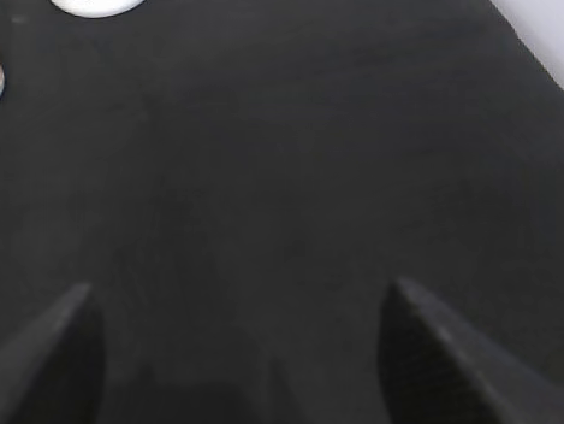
farther from camera (pixel (291, 390) vs pixel (319, 218)): Pixel (319, 218)
pixel (99, 129) depth from viewpoint: 38.5 cm
point-to-point distance pixel (405, 98)–pixel (330, 146): 6.7 cm
range to pixel (183, 188): 36.0 cm
direct distance pixel (319, 218)–pixel (99, 129): 15.9 cm
pixel (330, 146) observed depth: 38.0 cm
pixel (185, 253) z distance from camera: 33.5 cm
